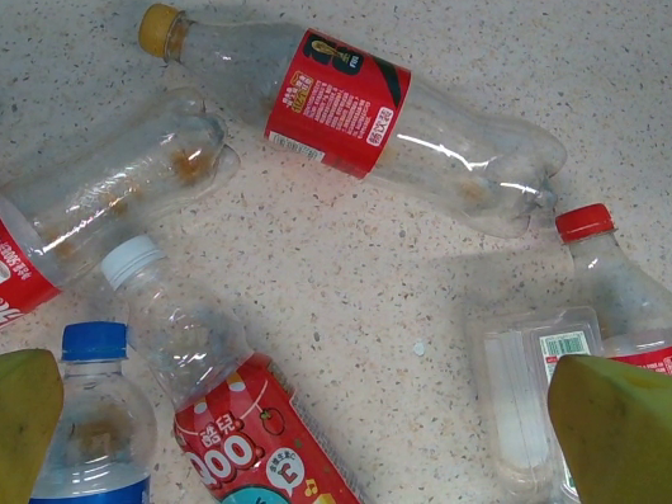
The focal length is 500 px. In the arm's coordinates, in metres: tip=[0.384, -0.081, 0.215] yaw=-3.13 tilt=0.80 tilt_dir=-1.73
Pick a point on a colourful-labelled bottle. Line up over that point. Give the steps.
Colourful-labelled bottle: pixel (251, 434)
Where the gripper would land: (250, 367)
Error right in the image: about 0.002 m
Error up in the image: about -0.028 m
Image right, in the arm's axes = (cos(yaw), sin(yaw)) = (cos(-3.13), sin(-3.13)) = (-1.000, -0.012)
Image up, in the arm's axes = (-sin(yaw), cos(yaw)) = (0.012, -1.000)
Move = error right * image right + error up * image up = 0.002 * (-1.000, -0.012) + (-0.028) * (0.012, -1.000) = (-0.002, 0.028) m
New position = tip + move = (0.384, -0.081) + (-0.002, 0.028) = (0.382, -0.053) m
Length of the move = sqrt((-0.002)^2 + 0.028^2) = 0.028 m
Already lined up (within 0.02 m)? 0.028 >= 0.02, so no
